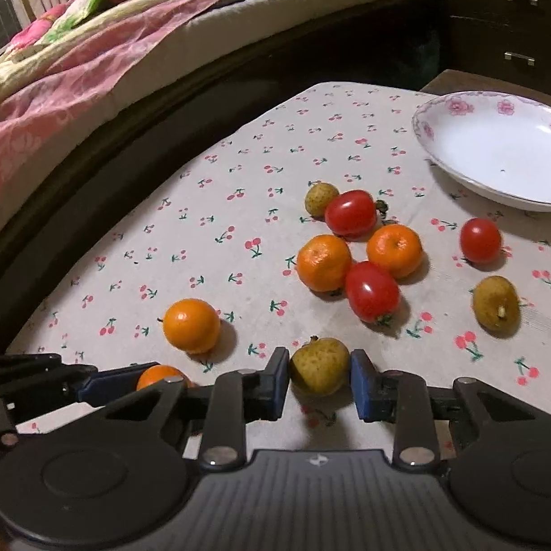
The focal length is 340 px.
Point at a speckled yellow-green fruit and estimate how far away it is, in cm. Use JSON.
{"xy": [320, 194], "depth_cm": 23.1}
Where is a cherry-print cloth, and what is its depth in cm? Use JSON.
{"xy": [221, 235], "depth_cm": 25.4}
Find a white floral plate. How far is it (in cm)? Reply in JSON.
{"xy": [518, 152], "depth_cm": 25.5}
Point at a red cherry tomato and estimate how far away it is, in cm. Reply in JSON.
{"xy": [481, 239], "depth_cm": 18.6}
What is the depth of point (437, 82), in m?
0.407
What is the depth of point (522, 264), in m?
0.192
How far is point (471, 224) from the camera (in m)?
0.192
